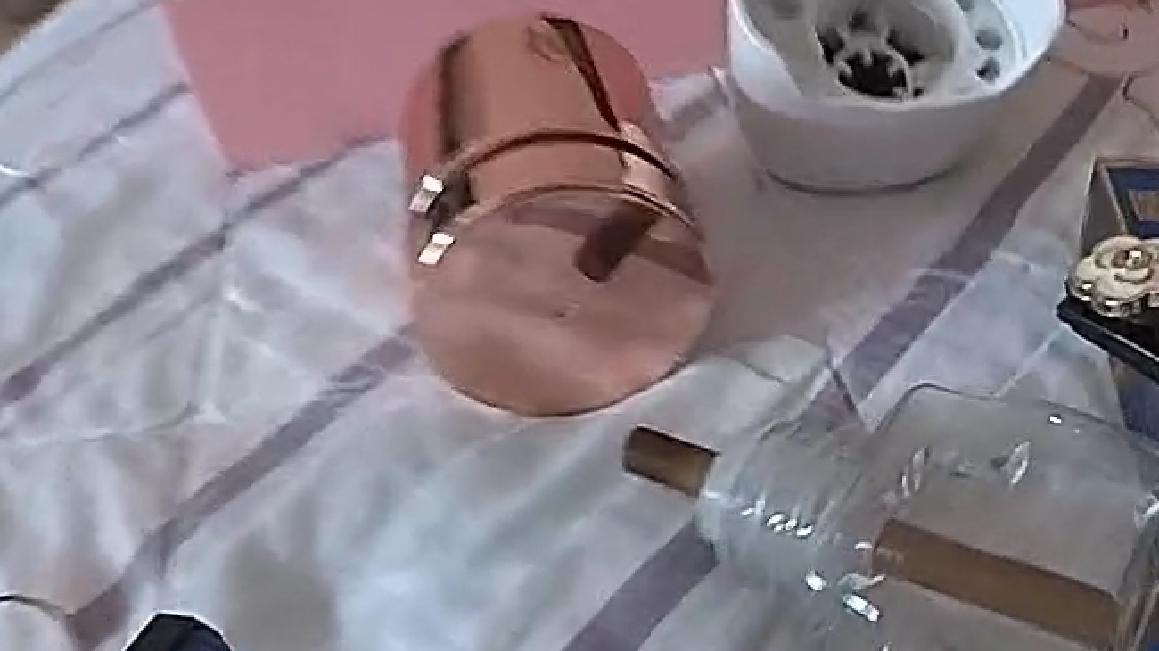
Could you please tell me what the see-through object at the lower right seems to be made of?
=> Clear glass or plastic
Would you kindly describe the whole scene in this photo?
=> Several objects sit on a pale cloth with darker purplish stripes, including a shiny copper-coloured cylinder lying on its side and a white round container with openings inside. A transparent object lies at the lower right, and a flower-shaped ornament is at the right edge. A flat pink area is visible at the top.
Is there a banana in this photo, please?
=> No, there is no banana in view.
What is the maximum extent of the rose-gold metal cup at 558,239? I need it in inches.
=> 2.6
